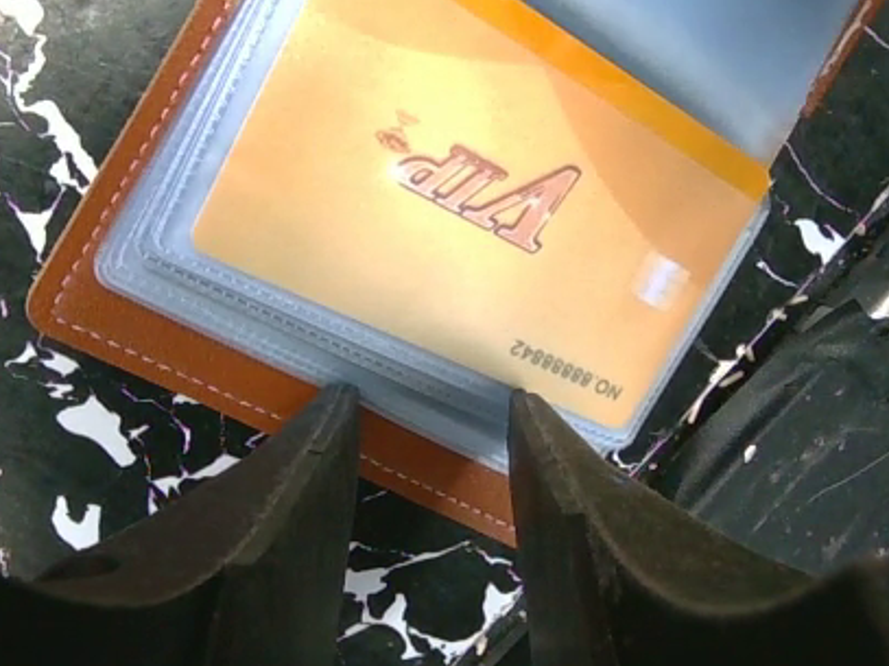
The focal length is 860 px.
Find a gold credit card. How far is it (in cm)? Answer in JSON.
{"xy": [448, 175], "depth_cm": 13.1}
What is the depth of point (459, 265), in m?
0.14
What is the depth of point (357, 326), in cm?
13.6
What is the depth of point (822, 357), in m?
0.19
